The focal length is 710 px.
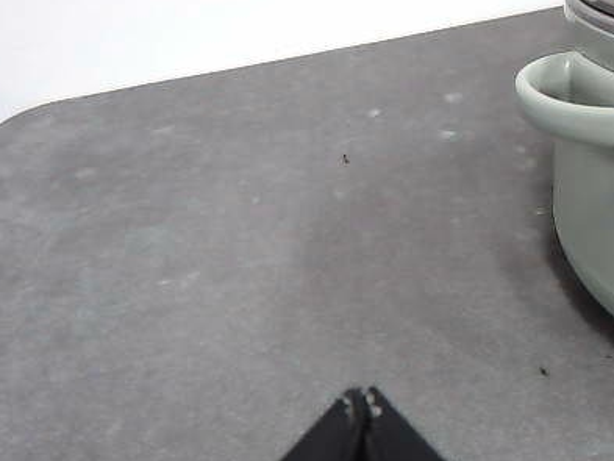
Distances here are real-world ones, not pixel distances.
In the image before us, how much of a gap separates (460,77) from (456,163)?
16.7cm

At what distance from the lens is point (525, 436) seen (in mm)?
265

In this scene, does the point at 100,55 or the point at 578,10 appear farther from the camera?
the point at 100,55

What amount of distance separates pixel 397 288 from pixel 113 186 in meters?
0.284

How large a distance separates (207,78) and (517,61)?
1.060 ft

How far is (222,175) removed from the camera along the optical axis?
1.769 feet

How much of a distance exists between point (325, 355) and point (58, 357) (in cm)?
14.5

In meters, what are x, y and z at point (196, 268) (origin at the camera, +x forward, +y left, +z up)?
(0.429, 0.066, -0.023)

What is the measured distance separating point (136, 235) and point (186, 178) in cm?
8.2

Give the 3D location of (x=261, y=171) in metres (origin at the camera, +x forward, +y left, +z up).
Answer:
(0.533, 0.033, 0.044)

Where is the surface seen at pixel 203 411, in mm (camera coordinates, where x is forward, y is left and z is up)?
(316, 46, -81)

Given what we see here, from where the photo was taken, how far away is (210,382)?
1.096ft

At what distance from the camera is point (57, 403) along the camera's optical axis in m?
0.344

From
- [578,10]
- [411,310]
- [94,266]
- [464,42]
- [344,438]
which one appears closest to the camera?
[344,438]

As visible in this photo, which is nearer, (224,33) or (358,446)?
(358,446)

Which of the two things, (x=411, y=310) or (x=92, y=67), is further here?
(x=92, y=67)

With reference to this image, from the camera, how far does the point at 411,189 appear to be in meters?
0.459

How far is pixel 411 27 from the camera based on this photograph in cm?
77.0

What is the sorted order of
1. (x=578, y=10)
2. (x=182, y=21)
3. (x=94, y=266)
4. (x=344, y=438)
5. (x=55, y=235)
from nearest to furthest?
(x=344, y=438) < (x=578, y=10) < (x=94, y=266) < (x=55, y=235) < (x=182, y=21)

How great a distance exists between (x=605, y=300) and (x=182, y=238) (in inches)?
10.78

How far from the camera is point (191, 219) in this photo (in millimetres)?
486

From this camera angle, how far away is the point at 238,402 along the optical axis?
318mm

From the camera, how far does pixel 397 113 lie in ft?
1.895
